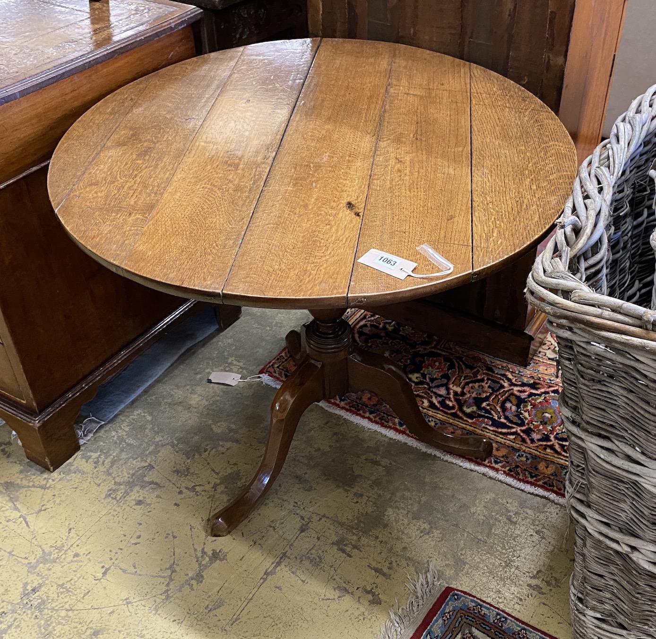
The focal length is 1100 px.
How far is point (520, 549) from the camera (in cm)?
198.2
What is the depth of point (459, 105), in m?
1.97
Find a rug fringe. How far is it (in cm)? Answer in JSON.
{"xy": [432, 449], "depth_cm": 217.6}
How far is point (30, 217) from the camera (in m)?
1.98
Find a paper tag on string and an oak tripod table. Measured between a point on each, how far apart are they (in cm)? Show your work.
Paper tag on string: at (388, 263), depth ~ 163.1 cm
Oak tripod table: at (312, 196), depth ~ 175.6 cm
Offset in the image plane ~ 16.2 cm
Depth offset = 175.6 - 163.1 = 12.5 cm
Distance = sqrt(offset in the image plane**2 + depth offset**2) = sqrt(16.2**2 + 12.5**2) = 20.5 cm
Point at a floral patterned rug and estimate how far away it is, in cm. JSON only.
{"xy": [465, 402], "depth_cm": 227.6}
